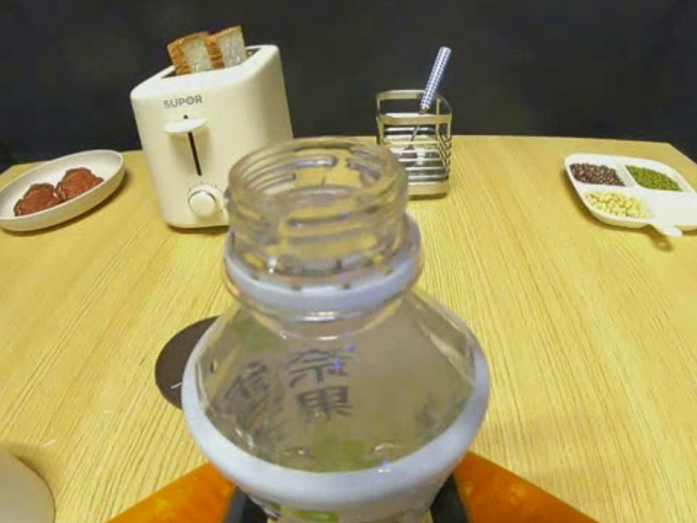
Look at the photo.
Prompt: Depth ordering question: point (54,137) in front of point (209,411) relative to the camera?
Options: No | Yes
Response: No

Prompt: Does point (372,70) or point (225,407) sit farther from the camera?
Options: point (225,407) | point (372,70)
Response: point (372,70)

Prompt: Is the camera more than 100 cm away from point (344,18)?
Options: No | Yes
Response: No

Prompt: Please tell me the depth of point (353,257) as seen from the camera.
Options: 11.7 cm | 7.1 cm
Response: 7.1 cm

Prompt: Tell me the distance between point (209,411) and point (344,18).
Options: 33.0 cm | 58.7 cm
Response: 58.7 cm

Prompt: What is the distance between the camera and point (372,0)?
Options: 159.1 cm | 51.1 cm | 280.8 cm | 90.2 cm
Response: 51.1 cm

